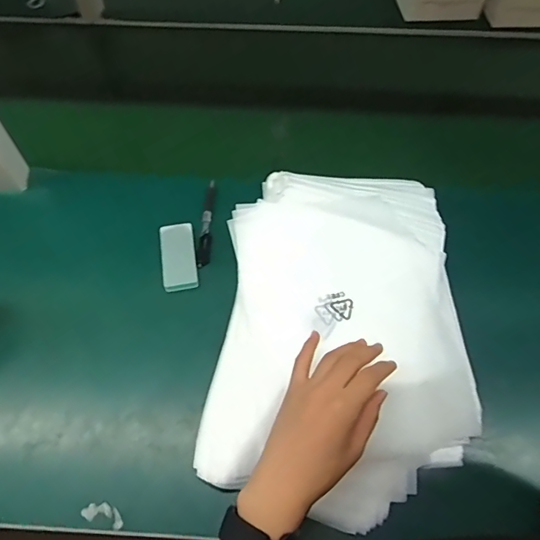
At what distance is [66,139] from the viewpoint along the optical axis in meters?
0.820

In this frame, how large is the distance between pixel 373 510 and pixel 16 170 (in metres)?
0.601

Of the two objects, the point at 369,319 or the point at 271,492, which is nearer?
the point at 271,492

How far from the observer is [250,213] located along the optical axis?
53.7 centimetres

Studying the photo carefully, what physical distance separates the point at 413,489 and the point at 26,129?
843 millimetres

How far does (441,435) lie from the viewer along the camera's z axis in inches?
17.93

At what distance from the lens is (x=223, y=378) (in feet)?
1.551

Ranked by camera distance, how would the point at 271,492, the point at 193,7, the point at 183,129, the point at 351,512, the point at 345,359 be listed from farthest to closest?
the point at 193,7 > the point at 183,129 > the point at 351,512 > the point at 345,359 > the point at 271,492

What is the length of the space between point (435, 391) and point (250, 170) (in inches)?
19.61

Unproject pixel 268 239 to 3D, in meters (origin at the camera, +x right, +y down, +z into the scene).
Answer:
(-0.002, -0.037, 0.530)

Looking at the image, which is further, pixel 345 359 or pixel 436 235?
pixel 436 235

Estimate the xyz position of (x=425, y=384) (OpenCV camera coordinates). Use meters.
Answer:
(0.154, 0.113, 0.443)

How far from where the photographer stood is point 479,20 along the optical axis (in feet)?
2.743

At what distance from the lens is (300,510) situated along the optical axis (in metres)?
0.333

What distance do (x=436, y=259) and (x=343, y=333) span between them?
152 millimetres

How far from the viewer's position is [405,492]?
438 millimetres

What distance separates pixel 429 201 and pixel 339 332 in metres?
0.234

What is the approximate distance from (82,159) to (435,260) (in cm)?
66.0

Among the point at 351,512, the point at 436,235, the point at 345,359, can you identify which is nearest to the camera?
the point at 345,359

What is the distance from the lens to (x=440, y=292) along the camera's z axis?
503mm

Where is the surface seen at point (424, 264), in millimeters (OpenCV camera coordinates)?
(179, -7, 513)

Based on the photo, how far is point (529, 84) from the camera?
3.347 feet

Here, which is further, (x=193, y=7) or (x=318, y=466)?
(x=193, y=7)
